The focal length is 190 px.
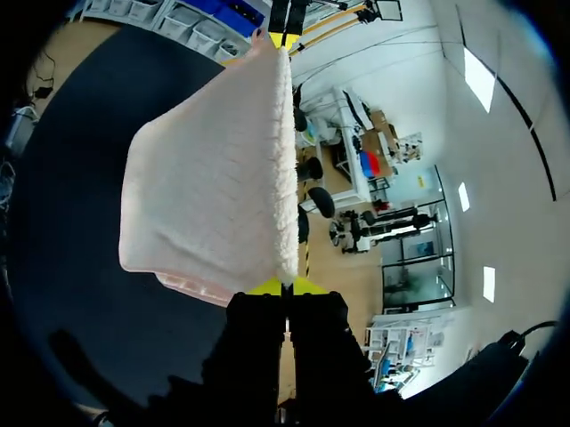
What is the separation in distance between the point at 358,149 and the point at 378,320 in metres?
3.21

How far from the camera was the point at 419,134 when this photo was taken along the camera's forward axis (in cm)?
262.2

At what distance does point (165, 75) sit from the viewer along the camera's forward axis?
14.33 inches

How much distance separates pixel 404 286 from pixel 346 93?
3.93 m

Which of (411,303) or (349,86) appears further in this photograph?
(411,303)

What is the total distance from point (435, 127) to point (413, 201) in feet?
6.08

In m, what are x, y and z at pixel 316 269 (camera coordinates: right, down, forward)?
(0.298, 0.633, 1.976)

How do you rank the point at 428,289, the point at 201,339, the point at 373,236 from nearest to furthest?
1. the point at 201,339
2. the point at 373,236
3. the point at 428,289

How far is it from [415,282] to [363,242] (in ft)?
7.16

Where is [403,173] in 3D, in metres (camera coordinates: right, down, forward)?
(2.760, -0.926, 3.858)

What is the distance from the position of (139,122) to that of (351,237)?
2655 mm

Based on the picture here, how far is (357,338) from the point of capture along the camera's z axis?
2.43m

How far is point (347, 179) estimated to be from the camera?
3.10 meters

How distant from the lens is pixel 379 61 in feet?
4.92

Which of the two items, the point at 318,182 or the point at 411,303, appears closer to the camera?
the point at 318,182

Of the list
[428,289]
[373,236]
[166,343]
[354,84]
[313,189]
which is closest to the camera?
[166,343]

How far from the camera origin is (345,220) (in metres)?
2.63

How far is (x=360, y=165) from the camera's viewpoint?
1679 millimetres

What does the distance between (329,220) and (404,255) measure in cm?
260.9

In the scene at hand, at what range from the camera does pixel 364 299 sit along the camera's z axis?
285.5cm

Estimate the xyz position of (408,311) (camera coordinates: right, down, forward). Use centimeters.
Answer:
(255.3, 215.9, 300.2)

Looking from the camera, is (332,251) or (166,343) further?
(332,251)

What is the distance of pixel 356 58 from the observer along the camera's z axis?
1520 mm
